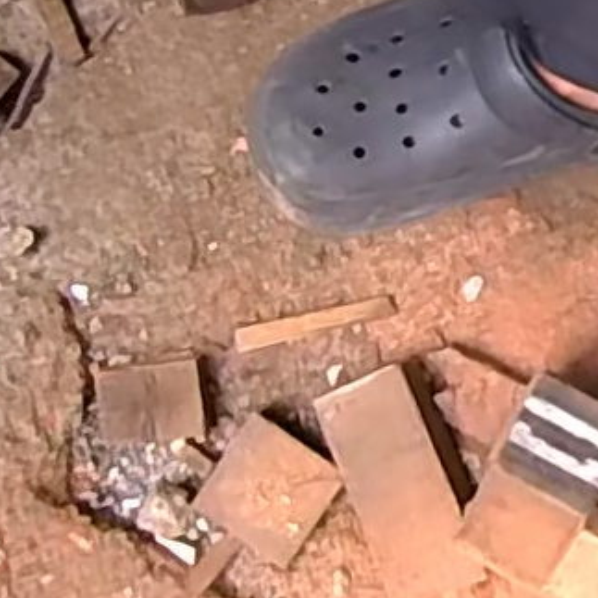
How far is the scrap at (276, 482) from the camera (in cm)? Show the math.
Edge pixels: (300, 441), (233, 539)
True span ≈ 6.3 cm
Span in the image = √((300 - 233)² + (539 - 441)²) = 119 px
Focal length ≈ 1100 px
Depth = focal length · true span / span in the image = 1100 · 6.3 / 119 = 58.2 cm
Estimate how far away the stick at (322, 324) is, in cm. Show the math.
Edge pixels: (233, 342), (395, 306)
True span ≈ 9.1 cm
Span in the image = √((395 - 233)² + (342 - 306)²) = 166 px
Depth = focal length · true span / span in the image = 1100 · 9.1 / 166 = 60.3 cm
